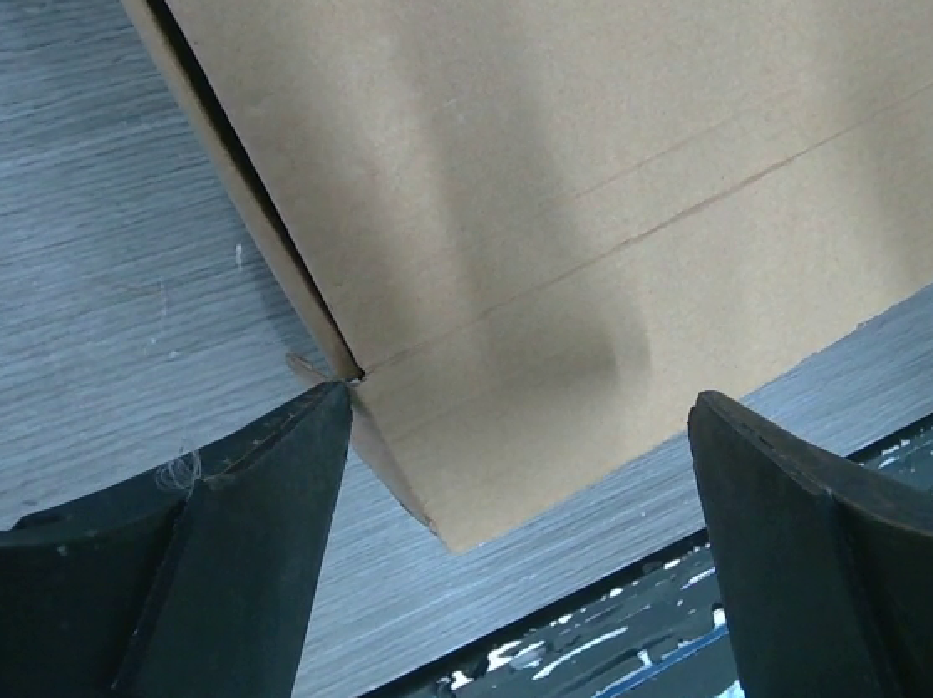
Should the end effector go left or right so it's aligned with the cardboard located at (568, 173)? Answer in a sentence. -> To reach the cardboard located at (568, 173), the hand has to go right.
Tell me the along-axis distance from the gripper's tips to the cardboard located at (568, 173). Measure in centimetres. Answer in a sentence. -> The gripper's remaining advance to be level with the cardboard located at (568, 173) is 3.6 cm.
